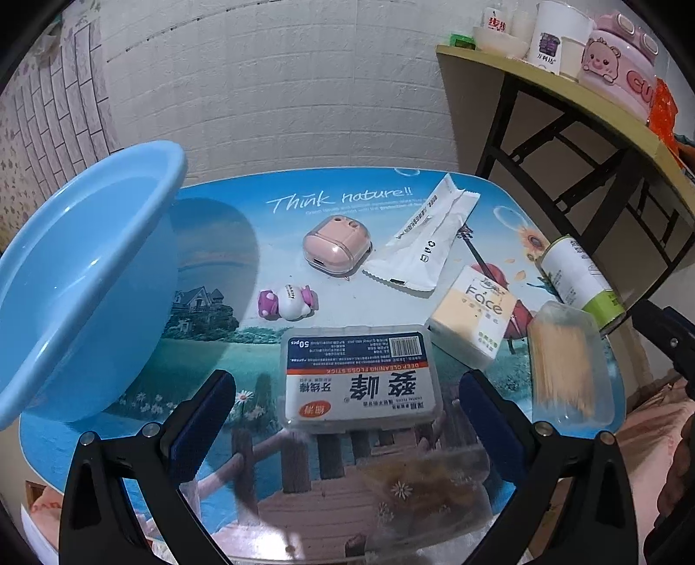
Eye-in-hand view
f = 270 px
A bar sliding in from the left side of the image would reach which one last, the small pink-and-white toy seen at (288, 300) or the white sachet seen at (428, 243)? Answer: the white sachet
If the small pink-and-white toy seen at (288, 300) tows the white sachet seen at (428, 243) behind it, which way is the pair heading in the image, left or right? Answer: left
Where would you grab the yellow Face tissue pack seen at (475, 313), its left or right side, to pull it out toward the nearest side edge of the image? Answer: right
